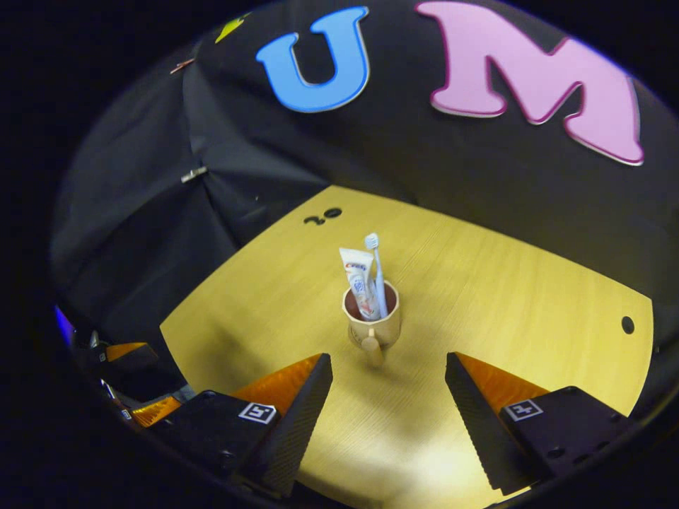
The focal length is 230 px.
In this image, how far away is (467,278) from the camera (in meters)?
0.380

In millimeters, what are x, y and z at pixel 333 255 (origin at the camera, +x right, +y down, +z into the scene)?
(-14, 3, 517)

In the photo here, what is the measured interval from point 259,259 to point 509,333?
58.7cm

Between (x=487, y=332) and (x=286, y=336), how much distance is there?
358mm

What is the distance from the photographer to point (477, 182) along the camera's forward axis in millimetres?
359

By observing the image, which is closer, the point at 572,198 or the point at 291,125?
the point at 572,198

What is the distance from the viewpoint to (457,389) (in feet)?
0.312

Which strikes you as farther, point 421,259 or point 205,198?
point 205,198

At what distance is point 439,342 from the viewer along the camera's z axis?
1.020 feet

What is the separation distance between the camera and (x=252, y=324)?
0.437 metres

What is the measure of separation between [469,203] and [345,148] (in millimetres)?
332

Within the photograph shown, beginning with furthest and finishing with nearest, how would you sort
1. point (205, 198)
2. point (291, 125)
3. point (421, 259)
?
point (205, 198), point (291, 125), point (421, 259)

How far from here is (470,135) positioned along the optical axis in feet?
0.940

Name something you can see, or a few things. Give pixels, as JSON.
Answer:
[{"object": "cup", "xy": [373, 328]}, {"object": "white toothpaste tube", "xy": [358, 276]}]

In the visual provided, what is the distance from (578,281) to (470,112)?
0.450 metres

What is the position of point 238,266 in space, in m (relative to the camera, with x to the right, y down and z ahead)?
(-0.280, 0.033, 0.577)

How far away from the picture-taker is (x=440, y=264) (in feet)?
1.385

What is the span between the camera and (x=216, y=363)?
1.258 ft
